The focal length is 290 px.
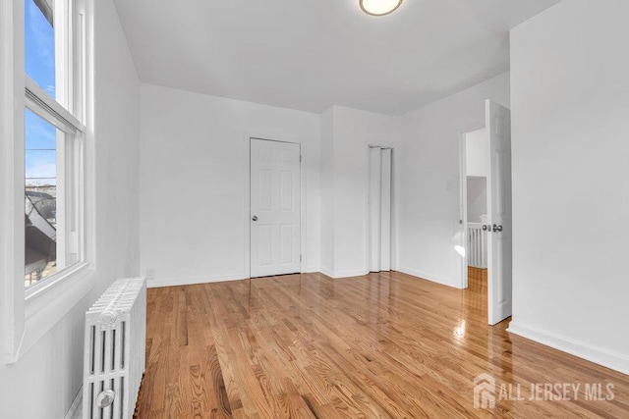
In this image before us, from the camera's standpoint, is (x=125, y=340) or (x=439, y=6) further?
(x=439, y=6)

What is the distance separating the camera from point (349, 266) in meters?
4.47

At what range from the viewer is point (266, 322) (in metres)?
2.70

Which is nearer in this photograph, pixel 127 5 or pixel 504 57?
pixel 127 5

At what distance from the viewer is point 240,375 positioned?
184 centimetres

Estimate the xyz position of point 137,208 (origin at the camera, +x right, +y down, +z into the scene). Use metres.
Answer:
(-2.17, -0.01, 3.49)

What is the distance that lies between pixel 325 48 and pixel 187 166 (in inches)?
93.9

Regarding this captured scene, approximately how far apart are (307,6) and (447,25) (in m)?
1.23

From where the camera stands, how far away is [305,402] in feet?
5.20

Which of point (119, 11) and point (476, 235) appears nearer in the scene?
point (119, 11)

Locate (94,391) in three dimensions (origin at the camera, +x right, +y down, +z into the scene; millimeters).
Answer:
(-939, 777, 1221)

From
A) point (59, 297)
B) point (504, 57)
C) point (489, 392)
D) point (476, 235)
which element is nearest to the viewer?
point (59, 297)

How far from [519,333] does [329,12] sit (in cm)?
311

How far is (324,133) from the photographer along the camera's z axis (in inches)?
183

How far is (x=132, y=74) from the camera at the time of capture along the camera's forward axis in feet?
10.1

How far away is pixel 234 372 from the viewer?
187 centimetres

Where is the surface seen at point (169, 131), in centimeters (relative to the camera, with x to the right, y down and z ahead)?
(-195, -104, 384)

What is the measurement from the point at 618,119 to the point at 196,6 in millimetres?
3169

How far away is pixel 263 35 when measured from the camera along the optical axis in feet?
8.66

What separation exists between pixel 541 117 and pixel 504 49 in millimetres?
982

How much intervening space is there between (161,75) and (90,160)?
2.29 m

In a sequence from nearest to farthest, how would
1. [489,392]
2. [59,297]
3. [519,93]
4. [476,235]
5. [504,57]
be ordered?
[59,297] → [489,392] → [519,93] → [504,57] → [476,235]

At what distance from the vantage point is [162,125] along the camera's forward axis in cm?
380
